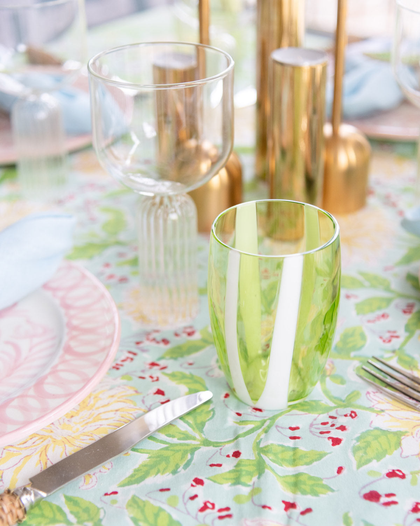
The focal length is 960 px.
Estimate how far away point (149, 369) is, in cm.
56.4
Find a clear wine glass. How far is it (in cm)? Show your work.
Pixel: (163, 153)
Edges: (161, 42), (169, 324)
Size in pixels = sqrt((169 - 161)^2 + (324 - 42)^2) = 282 px
True size: about 17.5 cm
Depth = focal length * true size / size in pixels = 960 * 17.5 / 282 = 59.6 cm
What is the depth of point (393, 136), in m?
0.817
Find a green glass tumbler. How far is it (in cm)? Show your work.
Pixel: (274, 297)
Edges: (271, 408), (277, 199)
Size in pixels = sqrt((277 - 271)^2 + (408 - 199)^2) = 209 px
True size: about 11.0 cm
Depth = focal length * true size / size in pixels = 960 * 11.0 / 209 = 50.5 cm
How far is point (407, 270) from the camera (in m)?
0.655
